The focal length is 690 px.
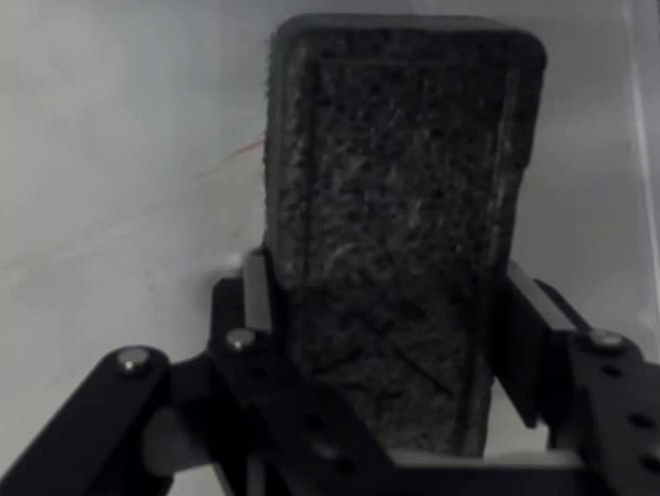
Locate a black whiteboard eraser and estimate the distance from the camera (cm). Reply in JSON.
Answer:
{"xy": [404, 153], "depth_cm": 14.1}

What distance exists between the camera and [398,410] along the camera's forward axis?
0.160m

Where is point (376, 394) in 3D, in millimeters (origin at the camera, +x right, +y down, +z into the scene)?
(10, 33, 158)

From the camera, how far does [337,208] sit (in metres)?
0.141

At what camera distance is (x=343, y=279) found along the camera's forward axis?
14.6cm

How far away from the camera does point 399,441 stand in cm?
16.3

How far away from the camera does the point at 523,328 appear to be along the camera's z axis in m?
0.149

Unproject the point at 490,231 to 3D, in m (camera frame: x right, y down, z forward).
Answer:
(0.033, -0.004, 0.150)

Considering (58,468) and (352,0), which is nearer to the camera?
(58,468)

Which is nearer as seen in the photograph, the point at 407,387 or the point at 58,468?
the point at 58,468

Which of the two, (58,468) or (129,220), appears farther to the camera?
(129,220)

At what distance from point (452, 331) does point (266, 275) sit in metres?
0.042

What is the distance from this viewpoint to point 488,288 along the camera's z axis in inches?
6.08

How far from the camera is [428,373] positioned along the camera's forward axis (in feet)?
0.520

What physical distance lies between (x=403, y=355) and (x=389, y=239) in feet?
0.090

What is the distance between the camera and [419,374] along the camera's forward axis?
158mm

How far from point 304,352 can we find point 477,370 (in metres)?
0.040

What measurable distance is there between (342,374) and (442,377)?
23 mm
